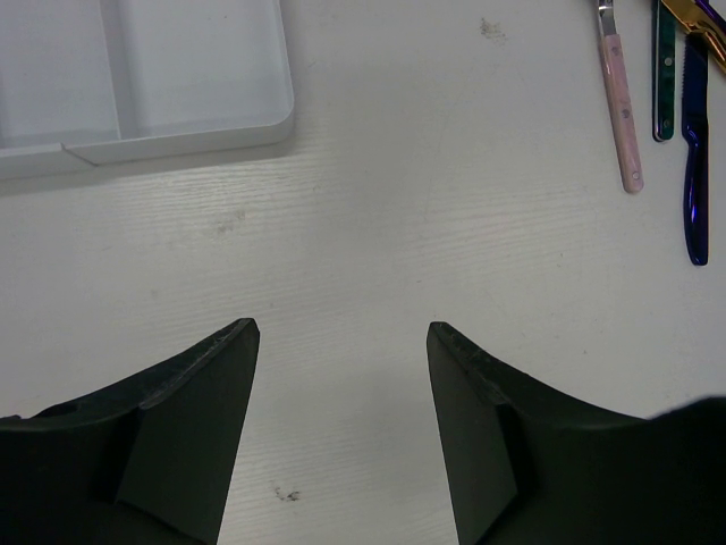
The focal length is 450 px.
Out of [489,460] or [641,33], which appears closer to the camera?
[489,460]

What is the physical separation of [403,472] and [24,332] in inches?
10.38

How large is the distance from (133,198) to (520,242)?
0.266 m

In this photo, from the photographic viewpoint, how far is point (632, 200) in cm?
33.0

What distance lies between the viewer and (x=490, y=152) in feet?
1.037

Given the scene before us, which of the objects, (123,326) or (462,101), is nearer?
(123,326)

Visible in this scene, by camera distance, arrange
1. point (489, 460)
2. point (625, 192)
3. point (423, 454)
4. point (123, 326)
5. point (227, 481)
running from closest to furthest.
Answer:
point (489, 460) → point (227, 481) → point (123, 326) → point (423, 454) → point (625, 192)

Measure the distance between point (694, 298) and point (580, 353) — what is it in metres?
0.104

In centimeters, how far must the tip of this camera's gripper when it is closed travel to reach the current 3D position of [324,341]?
15.4

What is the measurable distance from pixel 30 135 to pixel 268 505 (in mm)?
282

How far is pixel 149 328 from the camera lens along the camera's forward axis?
0.938 feet

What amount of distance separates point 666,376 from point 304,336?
0.275m

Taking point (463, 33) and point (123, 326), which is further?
point (463, 33)

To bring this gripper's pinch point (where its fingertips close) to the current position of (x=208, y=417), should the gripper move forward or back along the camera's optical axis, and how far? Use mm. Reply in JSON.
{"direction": "back", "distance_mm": 45}

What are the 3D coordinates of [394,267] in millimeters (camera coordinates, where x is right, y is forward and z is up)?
(25, 307, 8)

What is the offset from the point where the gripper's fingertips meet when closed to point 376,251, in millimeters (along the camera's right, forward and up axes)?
(17, 156, 36)

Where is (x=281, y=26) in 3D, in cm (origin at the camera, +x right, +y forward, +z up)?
(-5.0, 28.7, 16.5)

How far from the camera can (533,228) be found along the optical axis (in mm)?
320

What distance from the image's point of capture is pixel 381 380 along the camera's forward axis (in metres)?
0.305

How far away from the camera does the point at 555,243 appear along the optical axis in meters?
0.322

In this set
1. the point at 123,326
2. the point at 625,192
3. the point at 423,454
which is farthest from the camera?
the point at 625,192

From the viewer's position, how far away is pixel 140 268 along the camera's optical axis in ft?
0.936

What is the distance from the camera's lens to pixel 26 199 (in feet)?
0.908

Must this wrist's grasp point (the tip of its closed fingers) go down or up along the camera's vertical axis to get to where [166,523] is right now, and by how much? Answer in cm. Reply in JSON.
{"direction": "down", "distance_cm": 2.9}

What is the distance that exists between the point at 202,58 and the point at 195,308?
163mm

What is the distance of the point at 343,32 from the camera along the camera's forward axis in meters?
0.303

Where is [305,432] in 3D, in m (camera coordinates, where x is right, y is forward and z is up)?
(-0.036, 0.298, -0.103)
